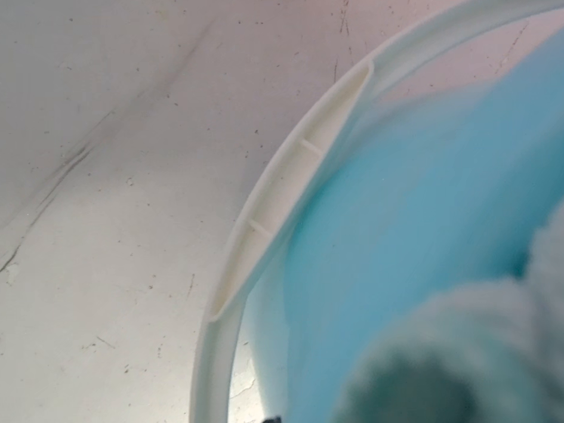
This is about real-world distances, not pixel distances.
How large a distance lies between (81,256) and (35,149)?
0.06 metres

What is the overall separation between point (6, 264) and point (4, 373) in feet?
0.18

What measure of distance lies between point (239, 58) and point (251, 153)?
56 millimetres

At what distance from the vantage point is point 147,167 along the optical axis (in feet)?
0.80

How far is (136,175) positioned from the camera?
244mm

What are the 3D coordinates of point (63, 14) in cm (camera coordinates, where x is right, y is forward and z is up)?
(-12.2, 23.9, 10.4)

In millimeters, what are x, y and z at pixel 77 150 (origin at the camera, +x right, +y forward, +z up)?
(-114, 239, 32)

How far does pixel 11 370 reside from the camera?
0.23m

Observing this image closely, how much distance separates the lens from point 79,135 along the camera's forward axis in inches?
9.41

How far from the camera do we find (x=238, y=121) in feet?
0.83

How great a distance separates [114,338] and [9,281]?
6.2cm

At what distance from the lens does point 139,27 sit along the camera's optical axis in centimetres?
24.5

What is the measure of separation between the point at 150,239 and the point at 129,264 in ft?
0.06

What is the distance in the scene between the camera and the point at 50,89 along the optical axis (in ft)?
0.78

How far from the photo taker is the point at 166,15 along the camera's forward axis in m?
0.25

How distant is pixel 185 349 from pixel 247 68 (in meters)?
0.17

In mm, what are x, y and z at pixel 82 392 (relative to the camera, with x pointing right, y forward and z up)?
(-112, 238, -97)

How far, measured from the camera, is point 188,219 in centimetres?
24.8
